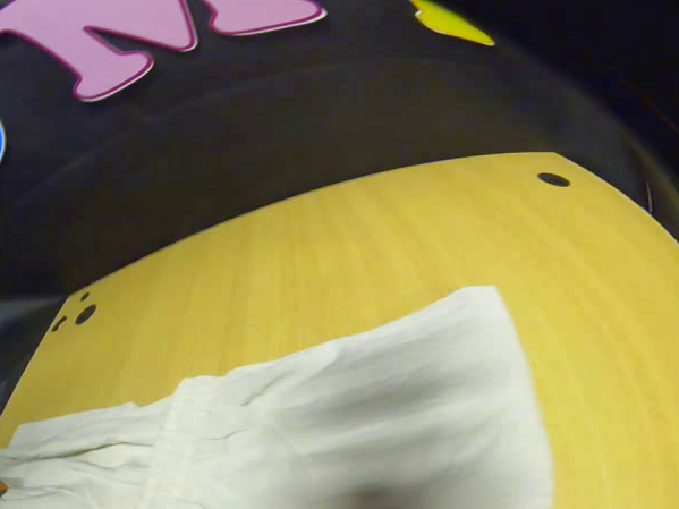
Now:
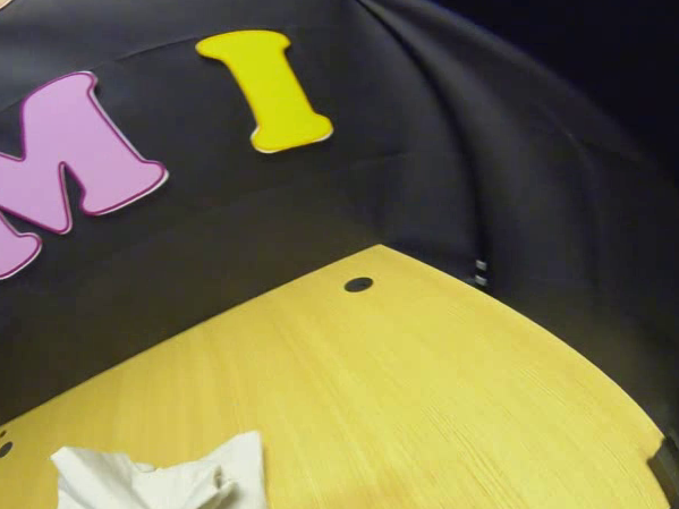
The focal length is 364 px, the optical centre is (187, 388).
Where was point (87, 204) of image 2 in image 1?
[219, 24]
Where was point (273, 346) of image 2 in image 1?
[460, 214]
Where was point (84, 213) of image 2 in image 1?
[214, 32]
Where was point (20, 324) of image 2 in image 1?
[118, 158]
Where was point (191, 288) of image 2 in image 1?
[346, 133]
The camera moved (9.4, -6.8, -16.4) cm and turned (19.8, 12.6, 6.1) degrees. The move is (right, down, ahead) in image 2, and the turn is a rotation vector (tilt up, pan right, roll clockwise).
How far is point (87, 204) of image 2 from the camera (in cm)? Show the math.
In image 1: (219, 24)
Lens distortion: too large to triangulate
Depth ≈ 53.7 cm
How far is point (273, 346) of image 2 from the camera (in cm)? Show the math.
In image 1: (460, 214)
Lens distortion: too large to triangulate
Depth ≈ 62.5 cm
